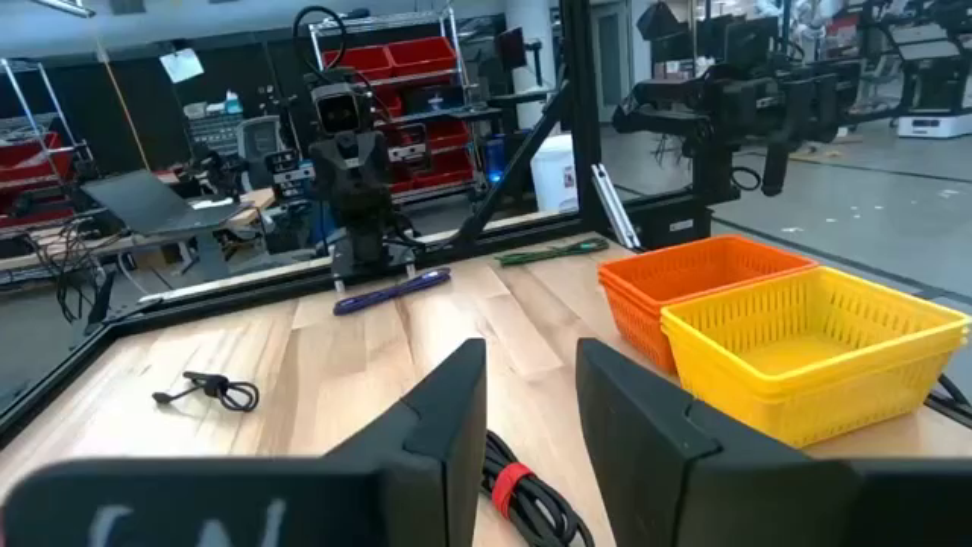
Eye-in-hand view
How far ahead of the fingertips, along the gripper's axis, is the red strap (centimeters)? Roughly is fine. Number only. 14
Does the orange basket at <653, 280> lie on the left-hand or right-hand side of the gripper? right
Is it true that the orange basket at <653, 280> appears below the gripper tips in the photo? no
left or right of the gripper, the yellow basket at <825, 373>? right
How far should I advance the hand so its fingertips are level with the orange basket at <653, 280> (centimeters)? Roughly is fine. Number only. 37
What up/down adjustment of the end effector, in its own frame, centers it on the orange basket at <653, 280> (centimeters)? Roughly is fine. 12 down
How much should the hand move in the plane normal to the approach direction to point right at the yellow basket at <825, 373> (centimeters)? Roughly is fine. 18 right, 9 down
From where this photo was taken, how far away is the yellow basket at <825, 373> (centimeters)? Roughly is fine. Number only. 28
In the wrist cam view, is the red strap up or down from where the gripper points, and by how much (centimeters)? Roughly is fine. 16 down
